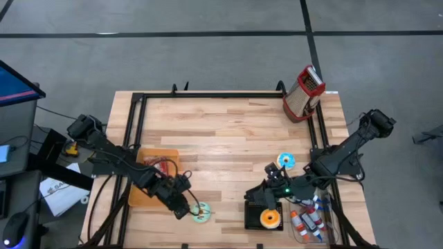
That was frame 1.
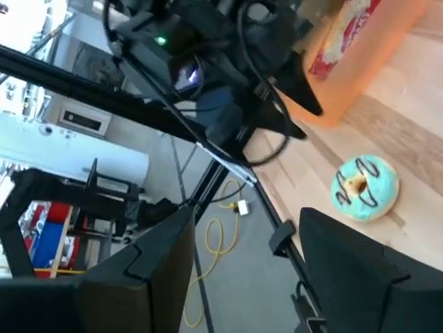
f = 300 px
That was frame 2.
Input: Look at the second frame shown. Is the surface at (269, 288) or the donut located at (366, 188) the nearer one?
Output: the donut located at (366, 188)
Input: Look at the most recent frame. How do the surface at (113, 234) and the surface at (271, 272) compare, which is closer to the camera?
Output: the surface at (271, 272)
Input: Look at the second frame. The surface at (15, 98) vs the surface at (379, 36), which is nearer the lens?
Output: the surface at (379, 36)
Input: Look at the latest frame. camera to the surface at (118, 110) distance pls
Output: 1.8 ft
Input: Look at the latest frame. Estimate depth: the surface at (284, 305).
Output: 5.0 ft
